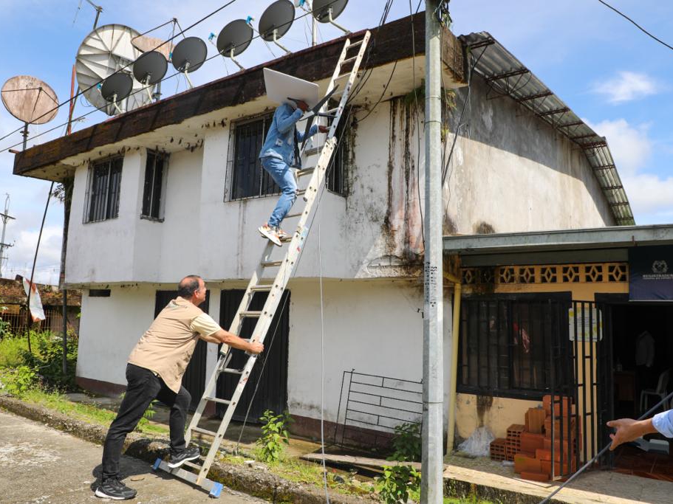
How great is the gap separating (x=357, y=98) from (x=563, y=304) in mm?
4025

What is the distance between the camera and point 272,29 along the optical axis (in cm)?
850

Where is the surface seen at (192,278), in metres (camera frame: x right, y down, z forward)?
(-1.45, 0.27, 5.24)

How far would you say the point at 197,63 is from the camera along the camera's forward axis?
1000cm

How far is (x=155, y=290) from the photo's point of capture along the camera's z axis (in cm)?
1098

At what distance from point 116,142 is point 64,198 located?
3.88m

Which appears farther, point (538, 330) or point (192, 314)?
point (538, 330)

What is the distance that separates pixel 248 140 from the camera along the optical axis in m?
8.64

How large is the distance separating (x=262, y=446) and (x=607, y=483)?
4.07 metres

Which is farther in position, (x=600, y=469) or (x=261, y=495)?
(x=600, y=469)

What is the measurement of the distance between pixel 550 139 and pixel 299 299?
6402mm

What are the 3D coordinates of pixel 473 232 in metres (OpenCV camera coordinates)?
(2.06, -0.30, 7.74)

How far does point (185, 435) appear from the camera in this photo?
5218 mm

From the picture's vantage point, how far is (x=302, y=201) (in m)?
7.43

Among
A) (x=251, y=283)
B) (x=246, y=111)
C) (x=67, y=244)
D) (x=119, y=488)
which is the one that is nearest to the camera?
(x=119, y=488)

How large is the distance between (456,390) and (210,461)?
3516 millimetres

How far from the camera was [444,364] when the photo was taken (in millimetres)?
6921

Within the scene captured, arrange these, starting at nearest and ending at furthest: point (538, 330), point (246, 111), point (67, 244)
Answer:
point (538, 330), point (246, 111), point (67, 244)

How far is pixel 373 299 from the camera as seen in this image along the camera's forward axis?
24.9 feet

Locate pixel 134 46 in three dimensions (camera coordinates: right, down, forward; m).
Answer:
(-4.68, -4.79, 12.15)

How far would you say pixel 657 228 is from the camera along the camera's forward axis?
16.5ft

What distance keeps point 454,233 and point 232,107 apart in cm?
405

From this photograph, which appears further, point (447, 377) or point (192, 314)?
point (447, 377)
